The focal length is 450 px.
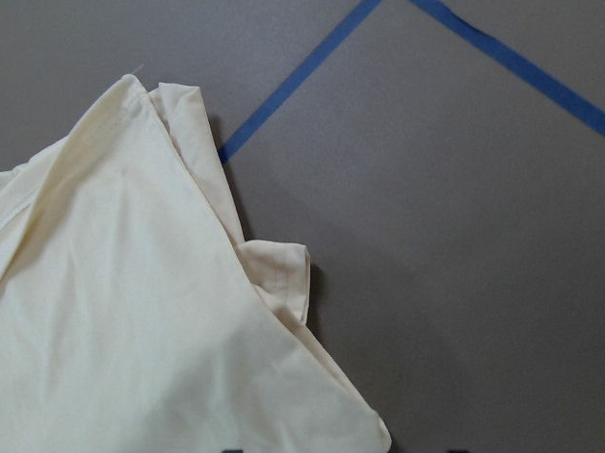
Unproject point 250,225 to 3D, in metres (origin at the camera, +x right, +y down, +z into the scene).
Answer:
(-0.030, -0.001, 0.259)

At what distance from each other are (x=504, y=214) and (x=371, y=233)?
0.217 ft

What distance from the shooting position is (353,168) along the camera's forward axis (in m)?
0.248

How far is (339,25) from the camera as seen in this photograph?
268 millimetres

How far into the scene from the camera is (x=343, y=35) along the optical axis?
266 mm

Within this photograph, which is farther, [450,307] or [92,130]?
[92,130]

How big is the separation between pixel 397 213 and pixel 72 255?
0.655 feet

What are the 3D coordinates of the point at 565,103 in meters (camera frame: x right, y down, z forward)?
(0.131, -0.062, 0.221)

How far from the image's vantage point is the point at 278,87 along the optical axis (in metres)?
0.272

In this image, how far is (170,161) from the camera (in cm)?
26.7

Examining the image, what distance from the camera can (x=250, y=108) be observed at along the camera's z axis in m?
0.275

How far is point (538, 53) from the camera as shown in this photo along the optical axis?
230mm

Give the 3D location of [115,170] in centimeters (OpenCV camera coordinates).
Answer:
(-11.9, -3.5, 28.3)

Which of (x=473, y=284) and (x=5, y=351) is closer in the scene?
(x=473, y=284)

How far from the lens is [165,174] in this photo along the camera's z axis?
0.265 m

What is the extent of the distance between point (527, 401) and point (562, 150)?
0.397 feet

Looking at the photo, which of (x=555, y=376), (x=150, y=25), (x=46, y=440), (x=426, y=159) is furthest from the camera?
(x=150, y=25)

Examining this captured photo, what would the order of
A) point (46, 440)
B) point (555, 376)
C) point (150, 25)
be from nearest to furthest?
point (555, 376)
point (46, 440)
point (150, 25)

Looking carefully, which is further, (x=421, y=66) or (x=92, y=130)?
(x=92, y=130)

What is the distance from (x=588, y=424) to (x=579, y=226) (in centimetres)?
8.8

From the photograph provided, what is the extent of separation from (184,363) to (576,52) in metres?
0.260

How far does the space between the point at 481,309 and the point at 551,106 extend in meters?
0.108

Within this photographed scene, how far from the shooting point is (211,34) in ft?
0.968
